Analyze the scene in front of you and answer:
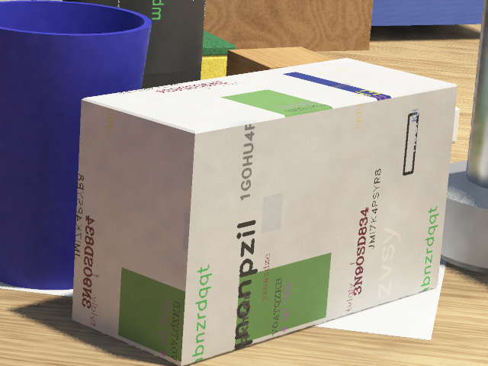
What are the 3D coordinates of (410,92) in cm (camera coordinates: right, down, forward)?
(6.8, -3.7, 72.6)

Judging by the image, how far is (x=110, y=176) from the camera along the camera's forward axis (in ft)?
2.205

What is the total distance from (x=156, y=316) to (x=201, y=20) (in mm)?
357

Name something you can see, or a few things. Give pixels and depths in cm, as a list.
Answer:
- cup [52,123]: 70.8 cm

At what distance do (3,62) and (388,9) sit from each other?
25.57 inches

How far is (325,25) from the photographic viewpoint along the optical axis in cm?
127.1

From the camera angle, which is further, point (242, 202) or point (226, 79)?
point (226, 79)

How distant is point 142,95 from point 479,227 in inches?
7.27

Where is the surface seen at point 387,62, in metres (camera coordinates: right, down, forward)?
(0.102, -0.085, 1.251)

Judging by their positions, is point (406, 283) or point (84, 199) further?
point (406, 283)

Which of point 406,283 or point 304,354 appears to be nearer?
point 304,354

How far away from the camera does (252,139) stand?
2.166ft

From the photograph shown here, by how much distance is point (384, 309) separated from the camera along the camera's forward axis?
739 mm

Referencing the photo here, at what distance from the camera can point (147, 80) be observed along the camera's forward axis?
3.187 feet

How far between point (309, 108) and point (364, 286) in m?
0.089

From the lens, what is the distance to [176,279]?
655 millimetres

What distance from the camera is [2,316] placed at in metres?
0.703

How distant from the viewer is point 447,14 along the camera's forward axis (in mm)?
1338
